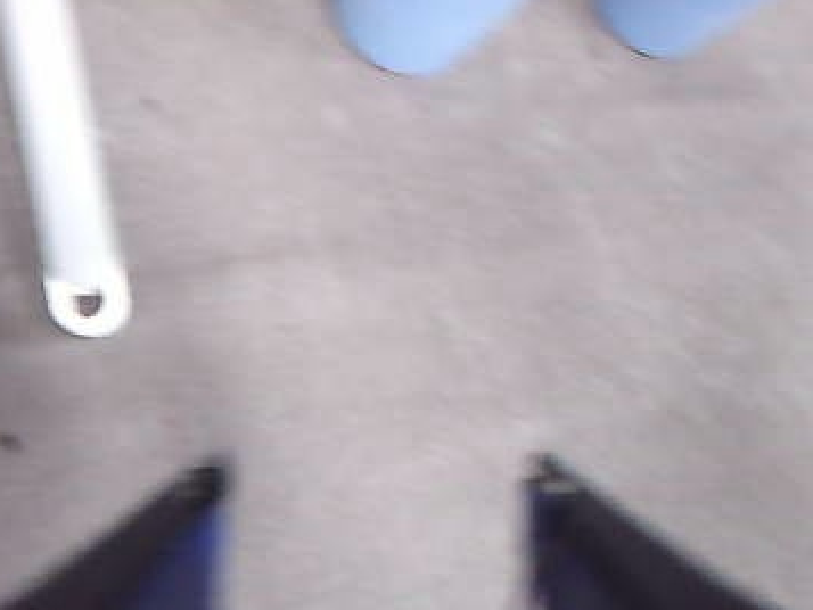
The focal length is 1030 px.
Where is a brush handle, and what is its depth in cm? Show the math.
Location: (42, 55)
Endpoints: (11, 96), (85, 81)
Apparent size = sqrt((85 - 11)^2 + (96 - 81)^2) = 76 px
Real size: about 2.2 cm
Depth = focal length * real size / apparent size = 1030 * 2.2 / 76 = 29.8 cm
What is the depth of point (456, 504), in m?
0.32
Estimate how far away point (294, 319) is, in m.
0.33
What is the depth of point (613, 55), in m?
0.43
